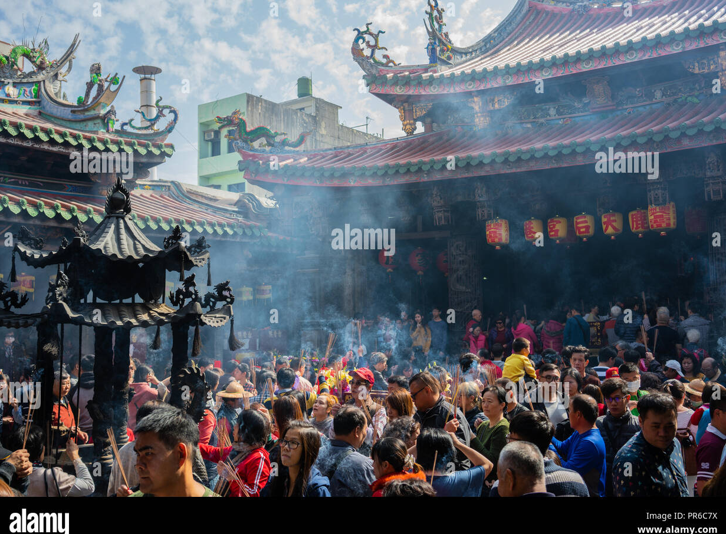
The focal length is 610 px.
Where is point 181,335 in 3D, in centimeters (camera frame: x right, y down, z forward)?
(-143, 54, 480)

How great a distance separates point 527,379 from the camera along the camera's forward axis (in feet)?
21.6

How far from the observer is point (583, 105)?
11.8 metres

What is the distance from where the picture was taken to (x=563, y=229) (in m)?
11.2

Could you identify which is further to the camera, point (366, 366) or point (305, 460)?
point (366, 366)

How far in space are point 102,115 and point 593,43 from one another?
9.34 m

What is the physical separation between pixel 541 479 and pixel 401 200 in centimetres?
972

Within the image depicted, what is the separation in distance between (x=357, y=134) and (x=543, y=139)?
2413 cm

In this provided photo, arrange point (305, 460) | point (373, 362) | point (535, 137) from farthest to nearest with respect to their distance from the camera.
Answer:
point (535, 137) → point (373, 362) → point (305, 460)

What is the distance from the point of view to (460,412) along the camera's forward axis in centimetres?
487

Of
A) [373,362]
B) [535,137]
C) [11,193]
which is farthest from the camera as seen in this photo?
[535,137]

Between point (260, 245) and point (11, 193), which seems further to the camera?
point (260, 245)

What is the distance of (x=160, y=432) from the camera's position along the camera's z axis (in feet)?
8.74

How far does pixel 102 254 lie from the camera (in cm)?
454

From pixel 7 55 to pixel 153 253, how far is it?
784 centimetres

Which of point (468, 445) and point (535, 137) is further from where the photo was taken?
point (535, 137)

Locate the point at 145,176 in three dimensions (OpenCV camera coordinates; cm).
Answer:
(-414, -172, 1159)

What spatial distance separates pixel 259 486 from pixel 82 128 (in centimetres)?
903

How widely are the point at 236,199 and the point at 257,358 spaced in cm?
428

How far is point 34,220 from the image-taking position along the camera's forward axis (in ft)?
30.4

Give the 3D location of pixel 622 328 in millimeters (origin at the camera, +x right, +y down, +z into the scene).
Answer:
(4300, 1021, 10090)

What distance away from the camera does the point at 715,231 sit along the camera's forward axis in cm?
965

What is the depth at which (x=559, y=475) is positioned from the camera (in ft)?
10.5
